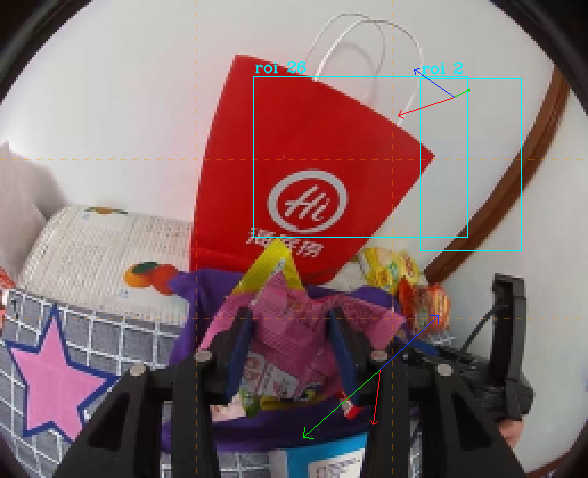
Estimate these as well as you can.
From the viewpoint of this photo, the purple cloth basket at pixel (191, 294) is 240 mm away.
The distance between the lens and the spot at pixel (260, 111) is 150 mm.
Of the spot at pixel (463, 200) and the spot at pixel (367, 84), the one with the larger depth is the spot at pixel (463, 200).
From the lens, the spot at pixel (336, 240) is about 281 mm away.
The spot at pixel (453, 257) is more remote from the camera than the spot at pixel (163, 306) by 326 mm.
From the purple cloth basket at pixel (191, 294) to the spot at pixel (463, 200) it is 627 mm.
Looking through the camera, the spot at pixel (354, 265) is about 463 mm away.
